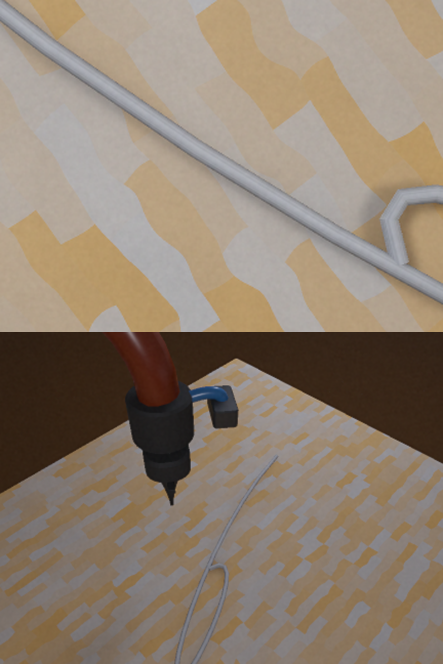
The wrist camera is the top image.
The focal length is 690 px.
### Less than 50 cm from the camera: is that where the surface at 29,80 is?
yes

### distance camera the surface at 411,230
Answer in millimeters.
237 mm

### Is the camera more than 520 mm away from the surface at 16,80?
no

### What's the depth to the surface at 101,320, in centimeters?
24.2 cm

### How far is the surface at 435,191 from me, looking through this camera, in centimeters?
23.0 cm

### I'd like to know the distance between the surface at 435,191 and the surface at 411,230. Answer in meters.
0.017 m

